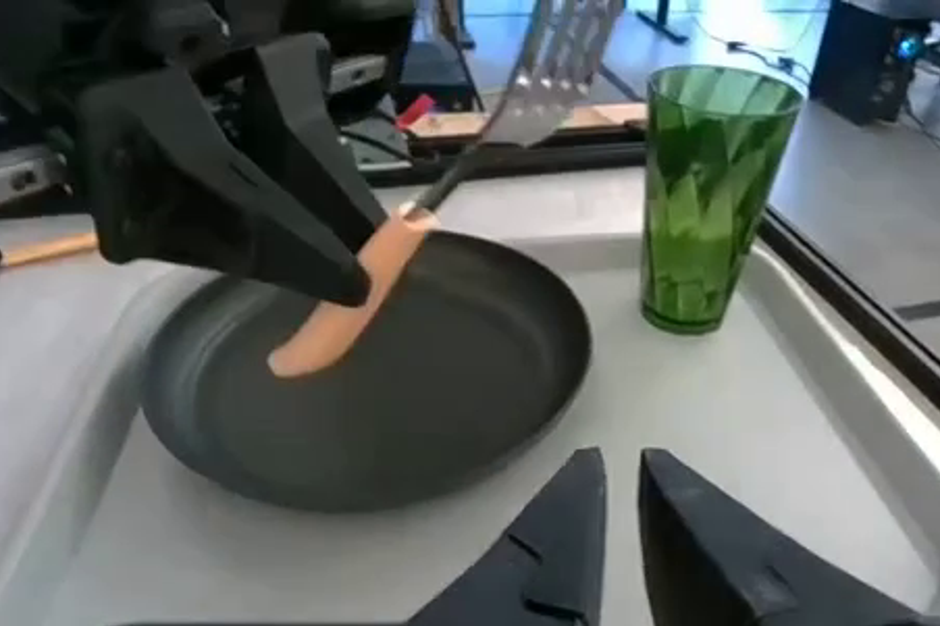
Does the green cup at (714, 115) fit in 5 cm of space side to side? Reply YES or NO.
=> NO
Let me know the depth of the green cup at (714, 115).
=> 37.1 cm
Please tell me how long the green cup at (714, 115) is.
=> 16.8 cm
